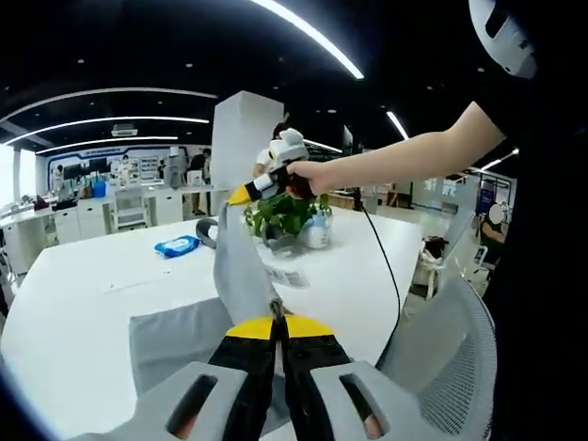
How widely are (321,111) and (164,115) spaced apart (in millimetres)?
4009

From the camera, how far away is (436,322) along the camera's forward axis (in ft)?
0.80

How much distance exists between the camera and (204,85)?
290.3cm

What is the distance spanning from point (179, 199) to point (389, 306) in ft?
9.27

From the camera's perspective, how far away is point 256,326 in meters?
0.09

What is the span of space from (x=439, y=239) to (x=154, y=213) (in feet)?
10.42

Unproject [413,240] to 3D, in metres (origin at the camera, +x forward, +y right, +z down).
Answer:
(1.060, 0.734, 0.116)

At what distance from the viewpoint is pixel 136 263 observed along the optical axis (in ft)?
1.73

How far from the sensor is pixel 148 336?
0.26 metres

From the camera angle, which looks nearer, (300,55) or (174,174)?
(300,55)

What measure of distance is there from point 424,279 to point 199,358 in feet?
3.88

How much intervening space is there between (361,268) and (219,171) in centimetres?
362.6

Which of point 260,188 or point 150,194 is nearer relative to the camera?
point 260,188

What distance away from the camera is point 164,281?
467 millimetres

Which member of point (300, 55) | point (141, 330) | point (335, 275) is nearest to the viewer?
point (141, 330)

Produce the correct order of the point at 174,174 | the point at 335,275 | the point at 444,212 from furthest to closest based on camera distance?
the point at 444,212
the point at 174,174
the point at 335,275

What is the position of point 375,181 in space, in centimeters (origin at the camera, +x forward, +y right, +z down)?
(31.5, 14.0, -6.8)

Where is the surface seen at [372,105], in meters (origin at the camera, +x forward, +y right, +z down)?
(3.405, 1.635, -2.378)

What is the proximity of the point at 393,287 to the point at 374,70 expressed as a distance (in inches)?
125.39

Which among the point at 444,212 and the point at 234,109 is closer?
the point at 234,109

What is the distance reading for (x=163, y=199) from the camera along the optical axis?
2315 mm

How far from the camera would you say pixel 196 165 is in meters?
3.80

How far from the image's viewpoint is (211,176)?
3.91 metres
